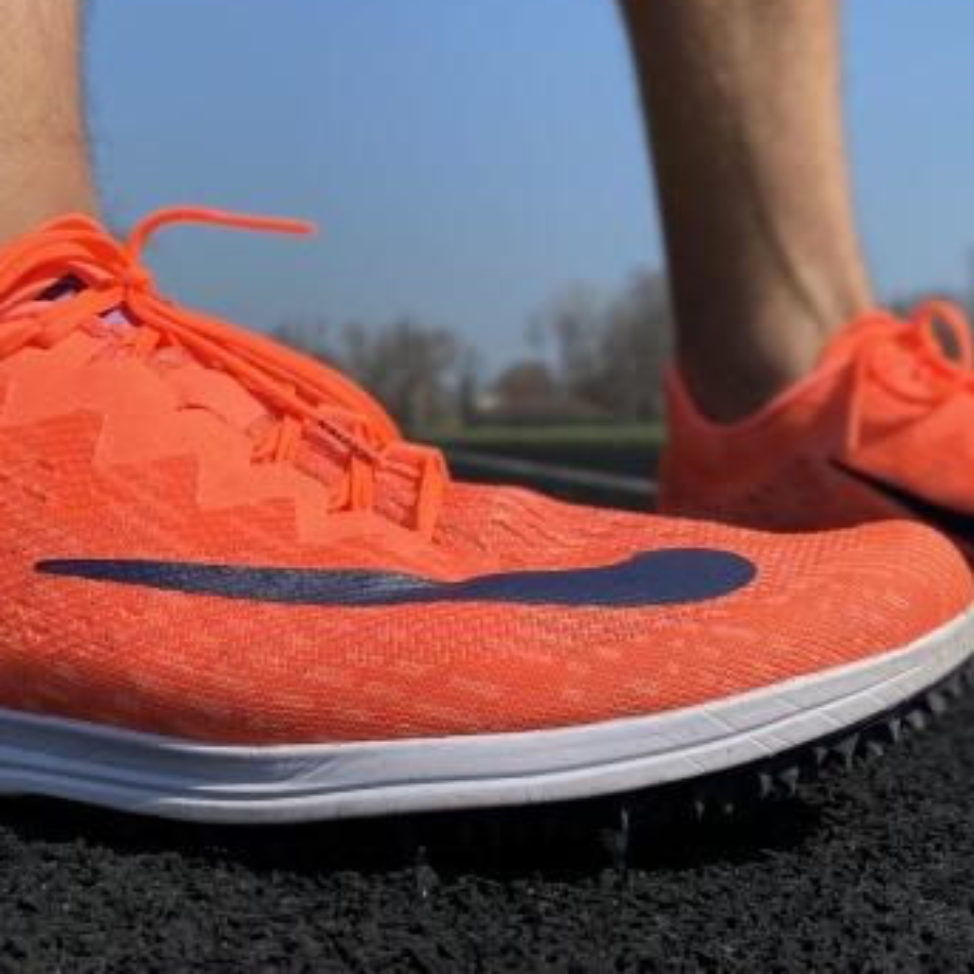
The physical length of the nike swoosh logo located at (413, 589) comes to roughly 15 cm.
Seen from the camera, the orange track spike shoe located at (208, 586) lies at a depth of 46 cm.
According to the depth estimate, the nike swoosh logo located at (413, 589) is 46 cm from the camera.
